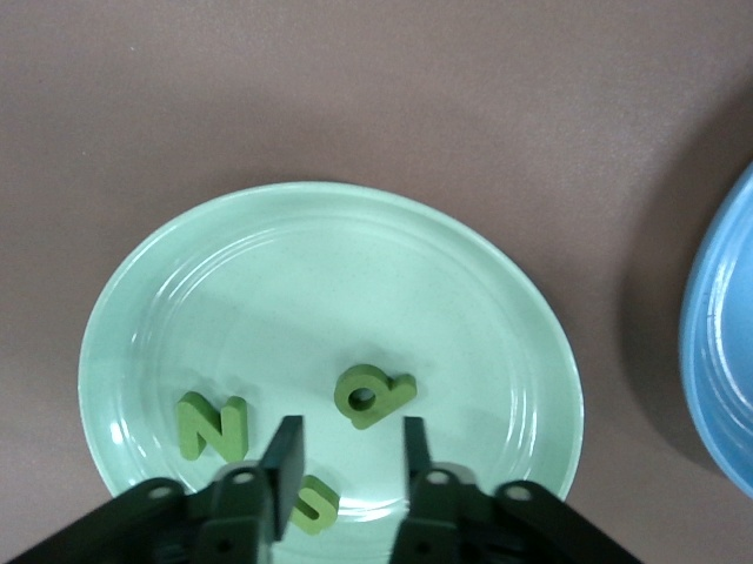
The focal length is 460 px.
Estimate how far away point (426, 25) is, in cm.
15.6
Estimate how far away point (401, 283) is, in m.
0.18
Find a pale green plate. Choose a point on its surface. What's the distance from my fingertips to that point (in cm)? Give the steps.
Where the fingertips would meet: at (351, 459), depth ≈ 16.4 cm
Pale green plate: at (331, 270), depth ≈ 18.1 cm
Forward = object depth - fingertip depth = 18.1 - 16.4 = 1.7 cm
Right of the fingertips ≈ -0.9 cm
Down from the fingertips ≈ -6.9 cm
Distance = √(forward² + right² + down²) = √(1.7² + (-0.9)² + (-6.9)²) = 7.2 cm
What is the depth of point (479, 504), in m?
0.11
